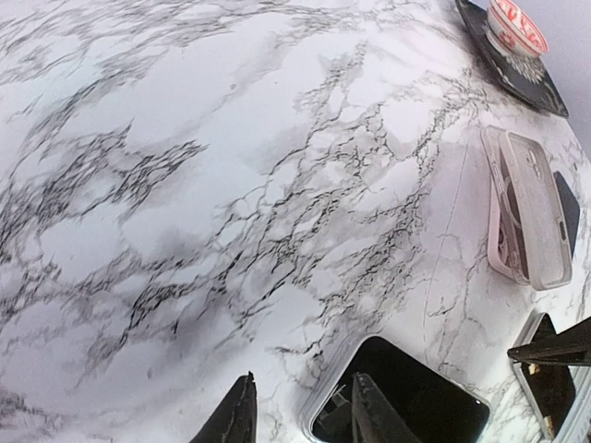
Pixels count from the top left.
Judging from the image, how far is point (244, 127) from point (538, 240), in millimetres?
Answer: It's about 266 millimetres.
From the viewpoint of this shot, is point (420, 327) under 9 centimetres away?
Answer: No.
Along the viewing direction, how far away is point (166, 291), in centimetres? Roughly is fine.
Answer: The depth is 16 centimetres.
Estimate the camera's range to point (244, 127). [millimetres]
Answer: Point (244, 127) sits about 205 millimetres away.
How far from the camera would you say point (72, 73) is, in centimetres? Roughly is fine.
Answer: Point (72, 73) sits about 18 centimetres away.
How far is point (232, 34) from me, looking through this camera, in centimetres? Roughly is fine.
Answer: Close to 23 centimetres.
